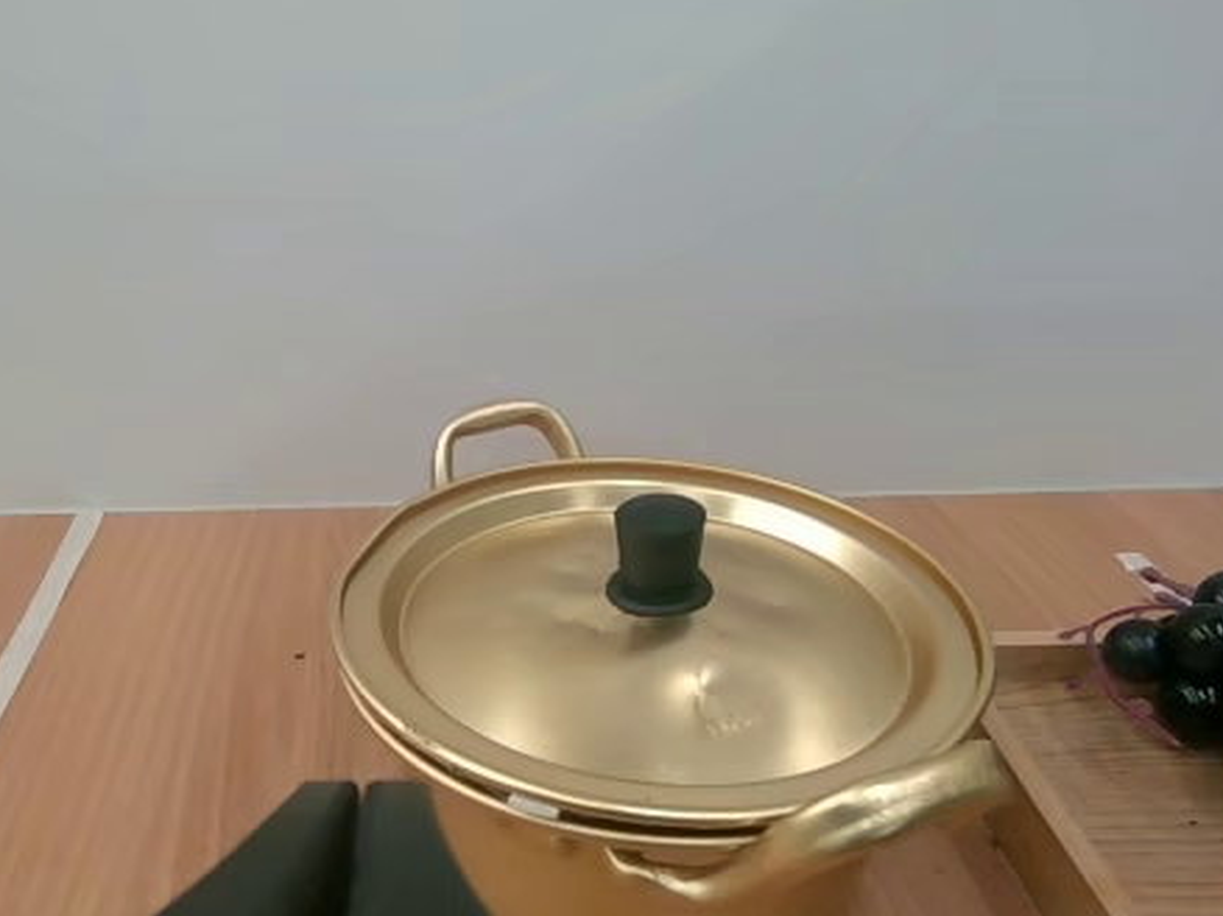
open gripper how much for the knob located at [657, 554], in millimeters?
About 21 mm.

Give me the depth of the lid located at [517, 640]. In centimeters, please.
About 27.8 cm.

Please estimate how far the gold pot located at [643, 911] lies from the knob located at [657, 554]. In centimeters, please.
About 8.7 cm.

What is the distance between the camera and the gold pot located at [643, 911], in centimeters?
About 25.0 cm.

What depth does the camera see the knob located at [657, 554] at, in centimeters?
About 27.6 cm.

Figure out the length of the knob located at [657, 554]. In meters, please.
About 0.032 m.

